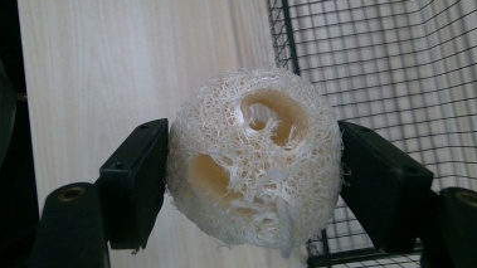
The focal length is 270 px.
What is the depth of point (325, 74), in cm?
26.0
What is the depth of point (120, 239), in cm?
7.1
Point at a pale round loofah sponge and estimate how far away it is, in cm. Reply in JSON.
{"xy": [256, 146], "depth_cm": 8.2}
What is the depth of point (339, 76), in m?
0.260
